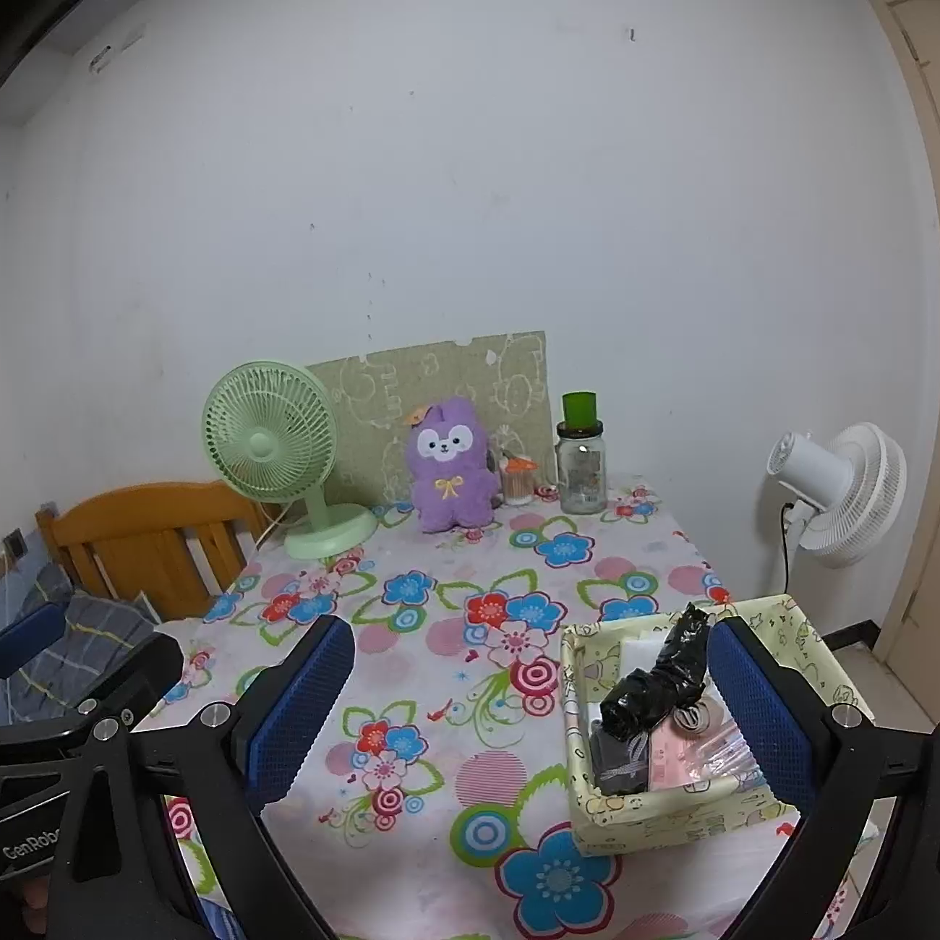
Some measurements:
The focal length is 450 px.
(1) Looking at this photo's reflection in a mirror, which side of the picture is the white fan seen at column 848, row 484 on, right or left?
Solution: left
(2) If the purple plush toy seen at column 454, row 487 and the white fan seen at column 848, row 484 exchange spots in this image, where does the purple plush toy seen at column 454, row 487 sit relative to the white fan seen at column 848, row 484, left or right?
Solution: right
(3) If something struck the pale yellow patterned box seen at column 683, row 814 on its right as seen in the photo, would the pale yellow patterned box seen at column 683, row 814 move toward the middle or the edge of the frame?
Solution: the middle
